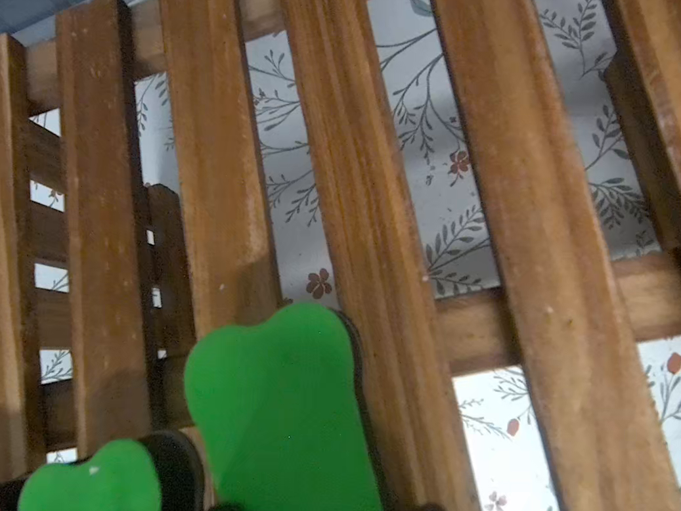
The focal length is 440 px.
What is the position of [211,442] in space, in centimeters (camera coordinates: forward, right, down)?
(9.0, -2.7, 3.7)

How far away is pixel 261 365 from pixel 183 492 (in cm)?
3.5

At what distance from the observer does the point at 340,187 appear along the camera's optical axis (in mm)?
116

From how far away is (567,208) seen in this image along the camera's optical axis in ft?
0.348

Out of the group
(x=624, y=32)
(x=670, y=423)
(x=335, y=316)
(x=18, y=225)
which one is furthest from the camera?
(x=670, y=423)

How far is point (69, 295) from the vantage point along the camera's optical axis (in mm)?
126

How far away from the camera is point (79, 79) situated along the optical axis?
0.139m

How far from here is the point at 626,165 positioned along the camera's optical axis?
0.813 feet

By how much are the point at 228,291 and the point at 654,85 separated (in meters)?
0.113

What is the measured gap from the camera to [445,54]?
0.393 ft

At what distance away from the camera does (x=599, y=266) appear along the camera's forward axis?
0.102 m

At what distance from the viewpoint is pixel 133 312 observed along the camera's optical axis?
12.2cm

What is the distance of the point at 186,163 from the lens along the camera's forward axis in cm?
12.6

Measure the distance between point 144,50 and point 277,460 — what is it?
5.00 inches

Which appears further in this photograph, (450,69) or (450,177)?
(450,177)

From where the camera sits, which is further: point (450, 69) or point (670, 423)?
point (670, 423)

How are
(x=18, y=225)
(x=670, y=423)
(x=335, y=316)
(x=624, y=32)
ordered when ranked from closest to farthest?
1. (x=335, y=316)
2. (x=624, y=32)
3. (x=18, y=225)
4. (x=670, y=423)

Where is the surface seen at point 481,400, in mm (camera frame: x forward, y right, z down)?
(240, 76, 74)

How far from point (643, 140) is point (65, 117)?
0.164 metres

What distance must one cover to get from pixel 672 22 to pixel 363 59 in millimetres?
72

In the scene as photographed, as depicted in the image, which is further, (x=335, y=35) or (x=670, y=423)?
(x=670, y=423)

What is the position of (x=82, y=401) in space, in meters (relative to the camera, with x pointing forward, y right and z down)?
(0.119, -0.073, 0.038)

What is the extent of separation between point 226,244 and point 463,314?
0.213ft
